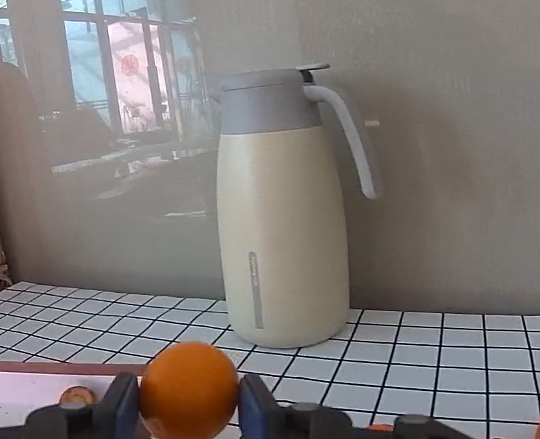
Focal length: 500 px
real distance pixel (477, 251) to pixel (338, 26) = 11.5 in
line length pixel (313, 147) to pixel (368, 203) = 5.3 in
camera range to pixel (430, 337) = 19.3 in
